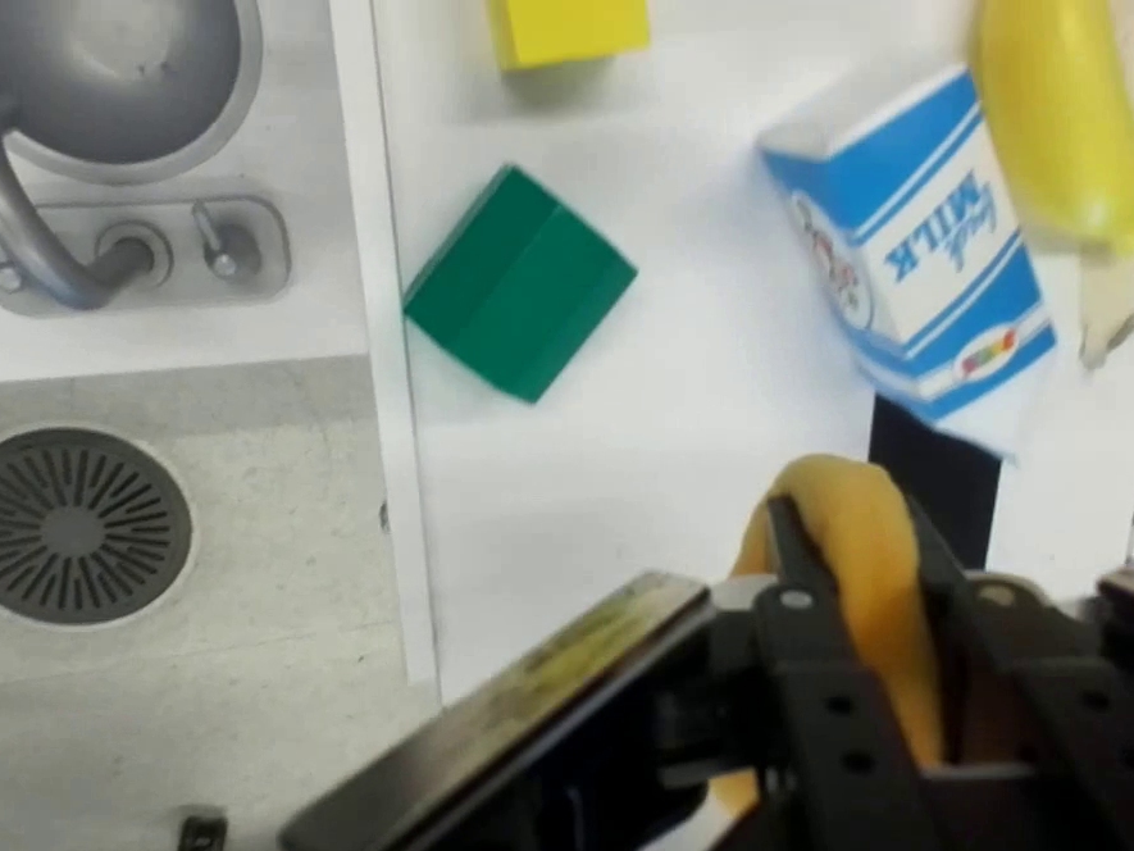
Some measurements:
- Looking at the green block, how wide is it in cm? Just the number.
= 3.6
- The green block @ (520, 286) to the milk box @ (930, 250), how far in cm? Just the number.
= 9.6
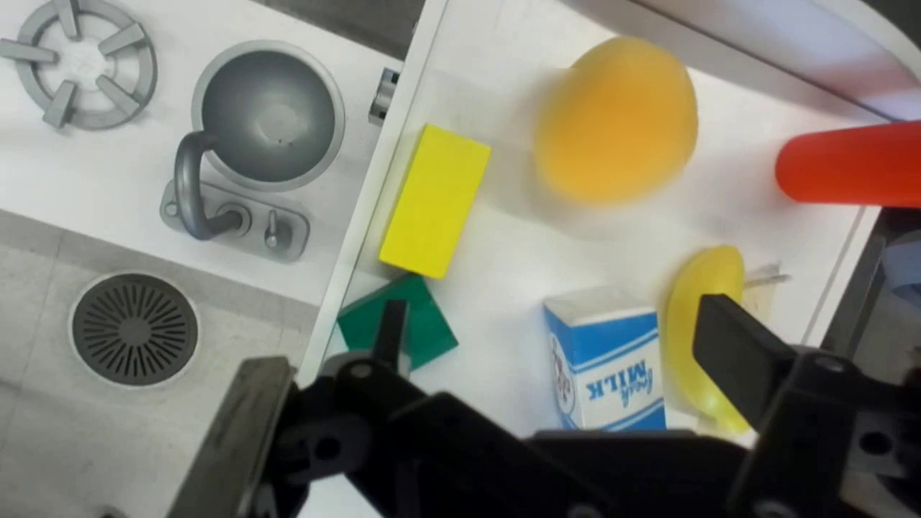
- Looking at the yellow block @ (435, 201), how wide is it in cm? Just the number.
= 2.8
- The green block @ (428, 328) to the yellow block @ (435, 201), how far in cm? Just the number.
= 5.4
